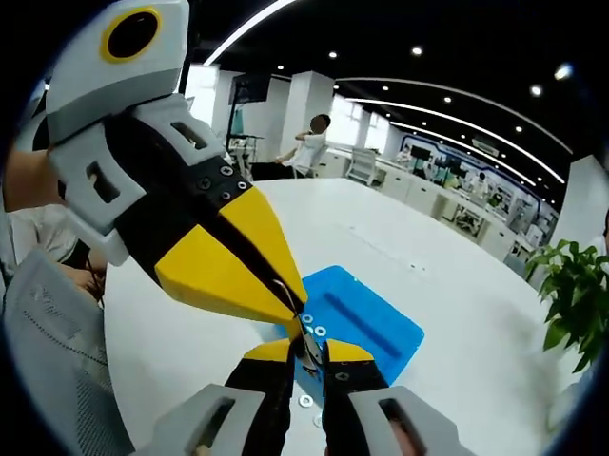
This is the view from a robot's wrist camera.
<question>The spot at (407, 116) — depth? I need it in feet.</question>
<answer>~13.8ft</answer>
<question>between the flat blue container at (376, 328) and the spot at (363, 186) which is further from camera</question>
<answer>the spot at (363, 186)</answer>
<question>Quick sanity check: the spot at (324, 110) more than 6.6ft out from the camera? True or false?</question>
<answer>true</answer>
